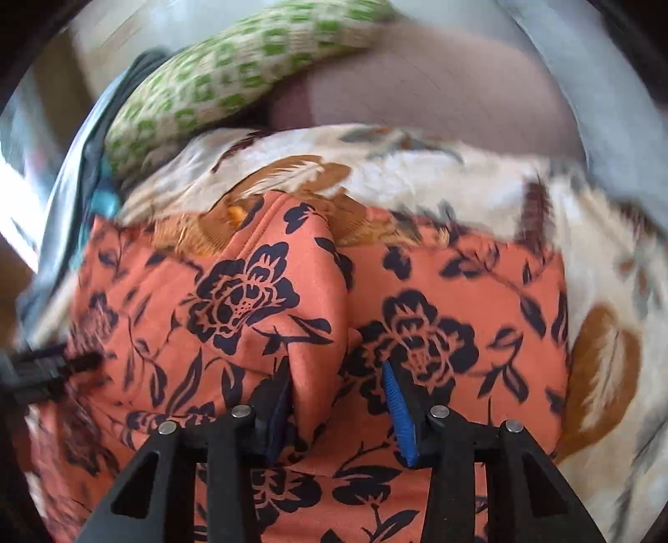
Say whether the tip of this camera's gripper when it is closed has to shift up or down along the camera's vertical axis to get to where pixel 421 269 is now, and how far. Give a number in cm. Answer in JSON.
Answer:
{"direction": "up", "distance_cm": 5.3}

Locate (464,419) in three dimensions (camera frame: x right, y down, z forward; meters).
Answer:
(0.042, 0.042, 0.071)

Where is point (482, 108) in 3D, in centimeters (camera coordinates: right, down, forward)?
(20.9, -27.1, 25.6)

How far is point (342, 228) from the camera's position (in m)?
0.206

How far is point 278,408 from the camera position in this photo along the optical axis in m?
0.083

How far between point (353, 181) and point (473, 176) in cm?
13.9

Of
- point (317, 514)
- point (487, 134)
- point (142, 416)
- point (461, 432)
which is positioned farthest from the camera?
point (487, 134)

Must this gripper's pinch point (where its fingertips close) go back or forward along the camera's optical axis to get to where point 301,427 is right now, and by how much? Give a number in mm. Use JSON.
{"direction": "back", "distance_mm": 29}

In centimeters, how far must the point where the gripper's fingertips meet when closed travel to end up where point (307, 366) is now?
2.6

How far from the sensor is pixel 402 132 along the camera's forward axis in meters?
0.278

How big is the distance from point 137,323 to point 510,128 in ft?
1.706

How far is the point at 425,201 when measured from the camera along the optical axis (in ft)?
0.760

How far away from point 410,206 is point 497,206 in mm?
92

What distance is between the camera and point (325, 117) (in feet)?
1.066

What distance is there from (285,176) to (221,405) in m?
0.262

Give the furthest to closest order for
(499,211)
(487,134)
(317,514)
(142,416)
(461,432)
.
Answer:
1. (487,134)
2. (499,211)
3. (142,416)
4. (317,514)
5. (461,432)

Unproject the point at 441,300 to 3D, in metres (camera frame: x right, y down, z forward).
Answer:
(0.066, 0.004, 0.155)

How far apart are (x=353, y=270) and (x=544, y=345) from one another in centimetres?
14.0

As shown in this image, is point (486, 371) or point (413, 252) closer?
point (486, 371)

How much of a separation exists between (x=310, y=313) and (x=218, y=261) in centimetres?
10.4

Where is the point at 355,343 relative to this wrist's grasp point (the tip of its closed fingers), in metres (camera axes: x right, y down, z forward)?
(0.009, -0.008, 0.019)

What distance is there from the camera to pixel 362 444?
4.90 inches

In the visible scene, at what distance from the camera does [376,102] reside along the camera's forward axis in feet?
0.965

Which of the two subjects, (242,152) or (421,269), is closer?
(421,269)

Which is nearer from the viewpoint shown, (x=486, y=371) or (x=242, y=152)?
(x=486, y=371)

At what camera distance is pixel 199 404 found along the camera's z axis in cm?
13.4

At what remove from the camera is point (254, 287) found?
164mm
